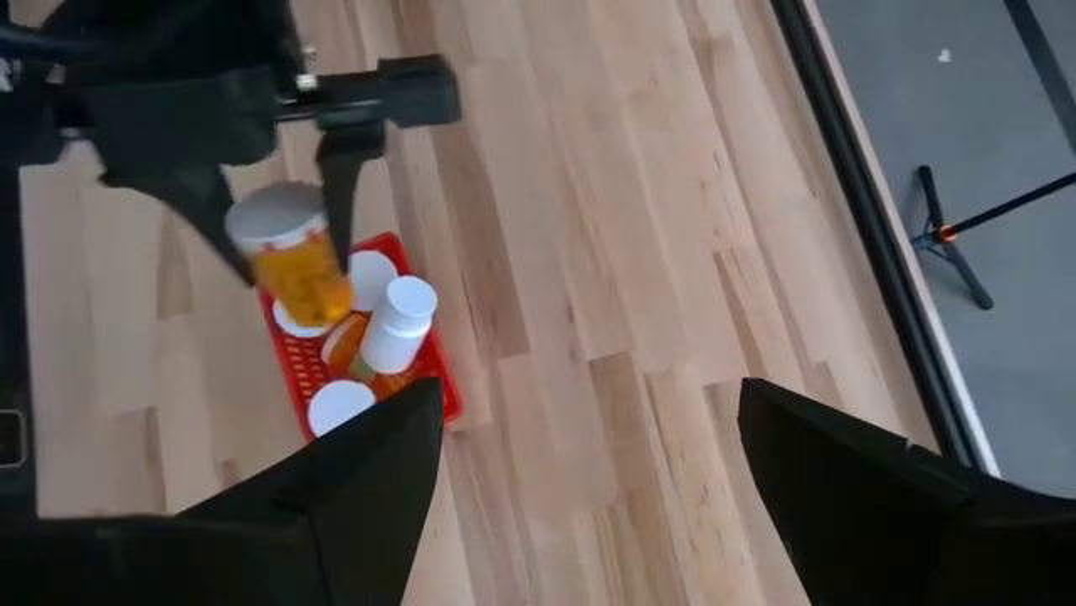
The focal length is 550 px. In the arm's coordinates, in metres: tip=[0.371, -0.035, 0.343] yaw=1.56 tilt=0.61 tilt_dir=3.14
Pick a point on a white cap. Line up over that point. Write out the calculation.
White cap: pixel (342, 401)
Where the gripper would land: (562, 433)
Error right in the image ≈ -0.156 m
Error up in the image ≈ 0.020 m
Image right, in the arm's axes = (cos(yaw), sin(yaw)) = (cos(1.56), sin(1.56)) = (0.011, 1.000)
Image up, in the arm's axes = (-sin(yaw), cos(yaw)) = (-1.000, 0.011)
Move = error right × image right + error up × image up = -0.156 × (0.011, 1.000) + 0.020 × (-1.000, 0.011) = (-0.022, -0.156) m
New position = tip + move = (0.371, -0.035) + (-0.022, -0.156) = (0.349, -0.191) m
Distance to move = √((-0.022)² + (-0.156)²) = 0.158 m
Lined up before the move (within 0.02 m)? 0.158 ≥ 0.02, so no
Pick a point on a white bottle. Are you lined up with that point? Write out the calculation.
White bottle: pixel (400, 320)
Where the gripper would land: (562, 433)
Error right in the image ≈ -0.112 m
Error up in the image ≈ 0.073 m
Image right, in the arm's axes = (cos(yaw), sin(yaw)) = (cos(1.56), sin(1.56)) = (0.011, 1.000)
Image up, in the arm's axes = (-sin(yaw), cos(yaw)) = (-1.000, 0.011)
Move = error right × image right + error up × image up = -0.112 × (0.011, 1.000) + 0.073 × (-1.000, 0.011) = (-0.074, -0.111) m
New position = tip + move = (0.371, -0.035) + (-0.074, -0.111) = (0.297, -0.146) m
Distance to move = √((-0.074)² + (-0.111)²) = 0.133 m
Lined up (within 0.02 m)? 0.133 ≥ 0.02, so no
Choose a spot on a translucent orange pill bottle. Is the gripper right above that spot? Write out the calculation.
Translucent orange pill bottle: pixel (278, 226)
Where the gripper would land: (562, 433)
Error right in the image ≈ -0.135 m
Error up in the image ≈ 0.089 m
Image right, in the arm's axes = (cos(yaw), sin(yaw)) = (cos(1.56), sin(1.56)) = (0.011, 1.000)
Image up, in the arm's axes = (-sin(yaw), cos(yaw)) = (-1.000, 0.011)
Move = error right × image right + error up × image up = -0.135 × (0.011, 1.000) + 0.089 × (-1.000, 0.011) = (-0.090, -0.134) m
New position = tip + move = (0.371, -0.035) + (-0.090, -0.134) = (0.281, -0.169) m
Distance to move = √((-0.090)² + (-0.134)²) = 0.161 m
Lined up (within 0.02 m)? 0.161 ≥ 0.02, so no
